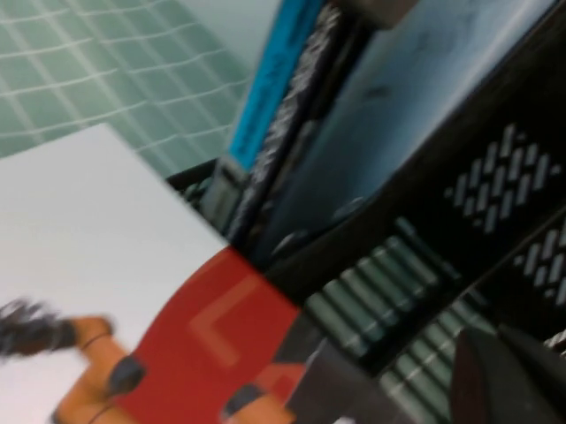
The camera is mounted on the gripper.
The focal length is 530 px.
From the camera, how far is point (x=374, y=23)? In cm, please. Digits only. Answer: 21.9
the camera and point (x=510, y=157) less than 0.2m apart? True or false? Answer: False
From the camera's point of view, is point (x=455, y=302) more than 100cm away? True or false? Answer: False
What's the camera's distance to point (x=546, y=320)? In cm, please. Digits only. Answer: 44.6
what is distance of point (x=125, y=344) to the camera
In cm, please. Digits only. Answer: 23.4
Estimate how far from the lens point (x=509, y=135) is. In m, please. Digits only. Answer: 0.413
